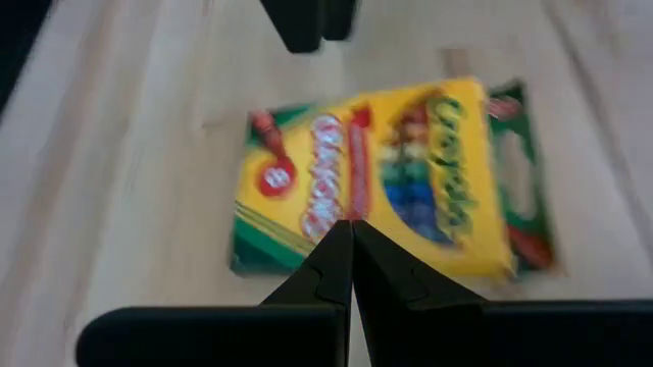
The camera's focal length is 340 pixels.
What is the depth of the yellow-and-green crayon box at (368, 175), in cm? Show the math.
Physical size: about 9.4 cm
Endpoints: (241, 172), (493, 178)
Size in pixels = sqrt((493 - 241)^2 + (178 - 172)^2) = 252 px
Distance = focal length * physical size / size in pixels = 340 * 9.4 / 252 = 12.7 cm
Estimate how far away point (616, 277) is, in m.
0.096
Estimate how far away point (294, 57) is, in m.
0.176
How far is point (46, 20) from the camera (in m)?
0.302
